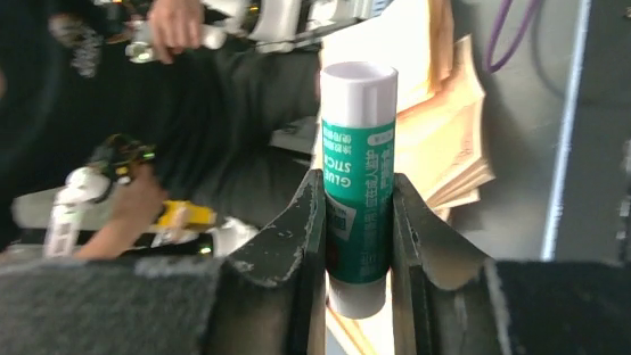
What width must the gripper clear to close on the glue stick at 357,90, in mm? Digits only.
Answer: 18
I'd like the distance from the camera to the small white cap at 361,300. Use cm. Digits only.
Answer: 12.2
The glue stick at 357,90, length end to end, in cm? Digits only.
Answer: 7.1
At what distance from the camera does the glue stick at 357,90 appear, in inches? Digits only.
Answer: 4.1
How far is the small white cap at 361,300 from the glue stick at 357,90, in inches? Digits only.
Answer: 2.3
